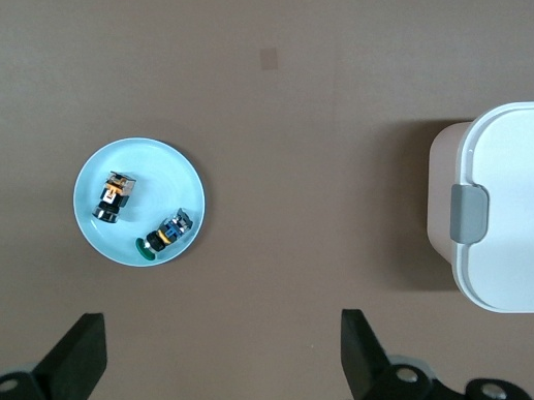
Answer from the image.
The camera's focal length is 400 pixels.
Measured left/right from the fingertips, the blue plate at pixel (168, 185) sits 10.9 centimetres left.
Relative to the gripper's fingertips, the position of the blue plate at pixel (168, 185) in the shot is higher.
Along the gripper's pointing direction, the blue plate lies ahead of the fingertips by 41.7 centimetres.
